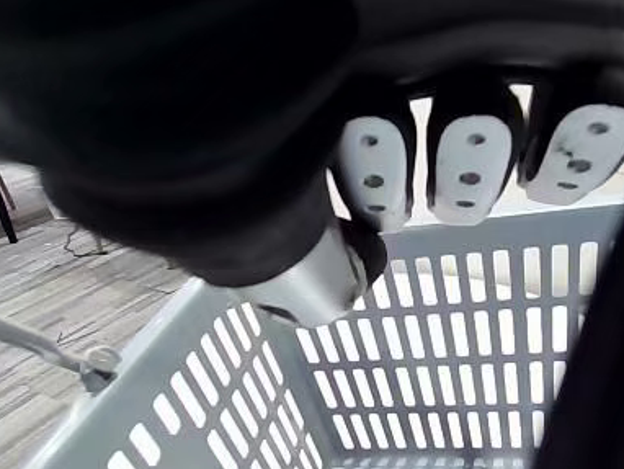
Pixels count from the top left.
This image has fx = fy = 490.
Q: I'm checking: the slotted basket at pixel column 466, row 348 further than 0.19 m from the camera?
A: Yes
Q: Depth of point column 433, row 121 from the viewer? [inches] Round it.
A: Roughly 3 in from the viewpoint.
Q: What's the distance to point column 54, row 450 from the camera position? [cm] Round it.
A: Its depth is about 18 cm.
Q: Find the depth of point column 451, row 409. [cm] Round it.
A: That's 34 cm.
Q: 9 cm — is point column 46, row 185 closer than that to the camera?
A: Yes
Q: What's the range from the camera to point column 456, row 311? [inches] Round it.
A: I'd estimate 12 in.
